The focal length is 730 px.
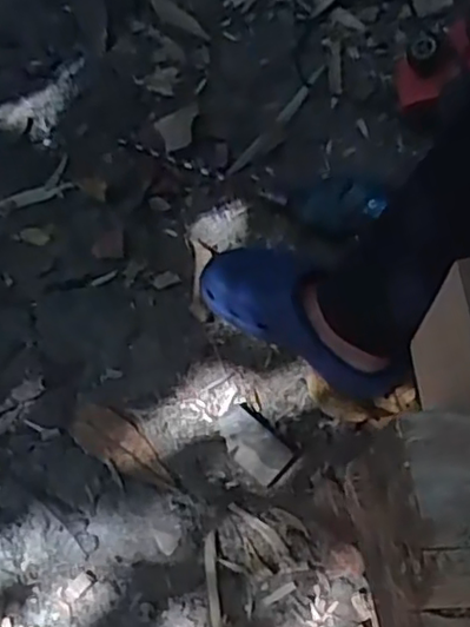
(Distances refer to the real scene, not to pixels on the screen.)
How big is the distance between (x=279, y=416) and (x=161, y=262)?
0.253 metres

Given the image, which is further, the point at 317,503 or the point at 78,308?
the point at 78,308

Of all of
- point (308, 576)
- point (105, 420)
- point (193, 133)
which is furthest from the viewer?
point (193, 133)

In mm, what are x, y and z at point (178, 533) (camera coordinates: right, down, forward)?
(-62, 242, 767)

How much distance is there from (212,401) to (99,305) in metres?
0.190

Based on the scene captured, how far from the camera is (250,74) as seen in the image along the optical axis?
106.0cm

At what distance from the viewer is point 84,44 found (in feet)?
3.624

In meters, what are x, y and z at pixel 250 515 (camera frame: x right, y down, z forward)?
(0.017, 0.223, 0.771)

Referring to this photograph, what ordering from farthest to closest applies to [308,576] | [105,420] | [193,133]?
[193,133], [105,420], [308,576]

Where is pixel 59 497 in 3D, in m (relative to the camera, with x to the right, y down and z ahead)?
(-0.196, 0.209, 0.796)

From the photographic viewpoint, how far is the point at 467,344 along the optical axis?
441 mm

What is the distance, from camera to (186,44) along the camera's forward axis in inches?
42.85

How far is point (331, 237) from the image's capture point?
2.912 feet

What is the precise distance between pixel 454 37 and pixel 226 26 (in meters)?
0.339

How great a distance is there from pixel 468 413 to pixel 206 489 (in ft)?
1.439

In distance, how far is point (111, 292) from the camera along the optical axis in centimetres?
92.1

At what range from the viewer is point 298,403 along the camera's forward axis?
83.4 cm

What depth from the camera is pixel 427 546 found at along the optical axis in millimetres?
379

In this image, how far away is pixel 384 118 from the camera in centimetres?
101.2

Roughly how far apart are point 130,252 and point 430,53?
0.435 meters

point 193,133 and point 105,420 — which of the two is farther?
point 193,133

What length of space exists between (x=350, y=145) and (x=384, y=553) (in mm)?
673

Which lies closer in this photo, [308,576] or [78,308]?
[308,576]
